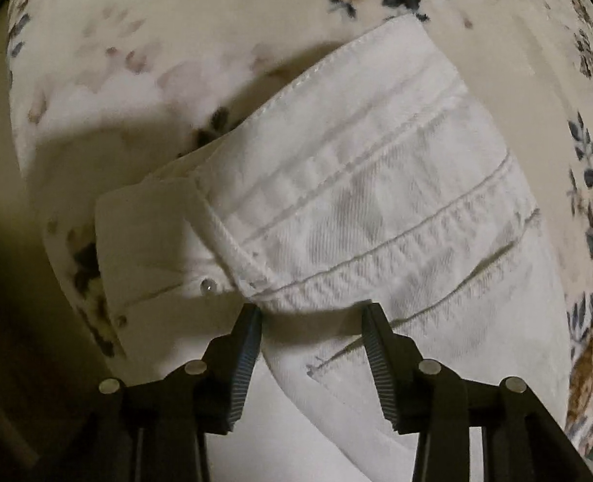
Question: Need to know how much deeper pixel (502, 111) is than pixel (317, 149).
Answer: Approximately 3.3 centimeters.

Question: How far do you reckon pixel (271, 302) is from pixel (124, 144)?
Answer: Looks like 10.3 centimeters.

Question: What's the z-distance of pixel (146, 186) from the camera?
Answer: Roughly 11.4 centimeters from the viewpoint.

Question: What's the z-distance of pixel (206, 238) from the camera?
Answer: It's 11.5 centimeters away.

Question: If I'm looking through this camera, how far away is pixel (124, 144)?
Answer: Somewhere near 12.1 centimeters.

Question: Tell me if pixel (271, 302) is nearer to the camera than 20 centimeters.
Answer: yes

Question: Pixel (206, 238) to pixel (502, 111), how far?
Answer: Approximately 18.6 centimeters.

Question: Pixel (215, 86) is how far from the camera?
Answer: Somewhere near 12.4 centimeters.

